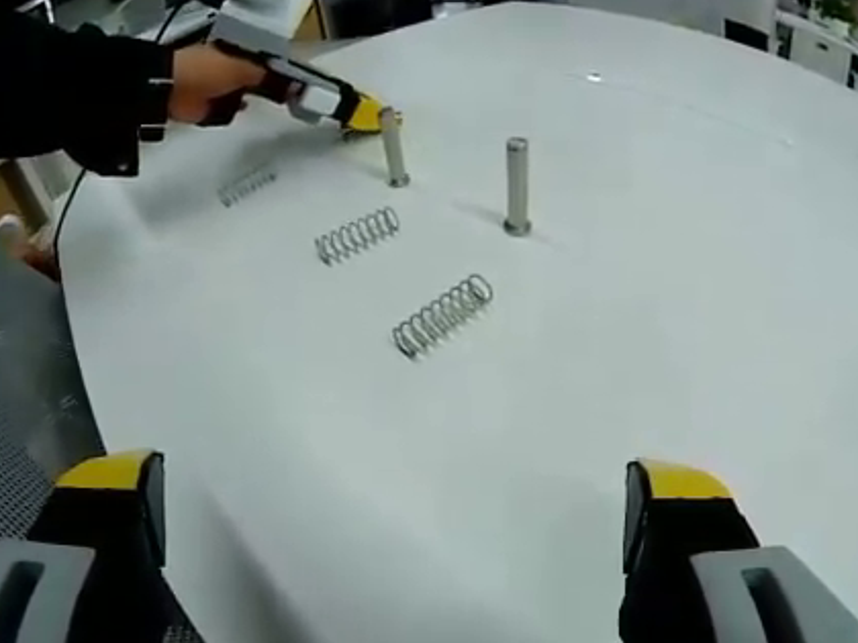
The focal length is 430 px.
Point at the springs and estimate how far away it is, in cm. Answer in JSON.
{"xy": [356, 235], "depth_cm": 27.5}
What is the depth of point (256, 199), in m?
0.340
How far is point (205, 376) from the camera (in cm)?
20.9
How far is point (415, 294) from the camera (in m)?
0.227
